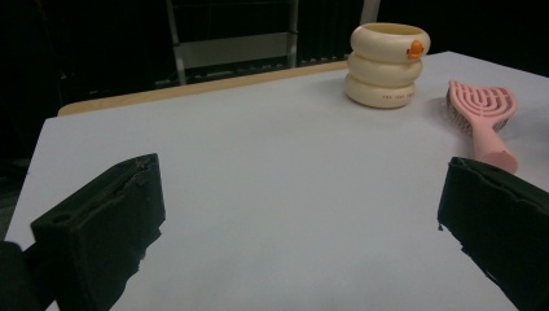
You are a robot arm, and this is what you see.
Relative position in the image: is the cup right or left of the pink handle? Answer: Left.
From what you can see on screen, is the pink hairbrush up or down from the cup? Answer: Down.
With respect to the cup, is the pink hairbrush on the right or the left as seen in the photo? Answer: Right.
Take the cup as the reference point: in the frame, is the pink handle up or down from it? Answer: Down.
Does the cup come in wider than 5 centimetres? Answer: Yes.
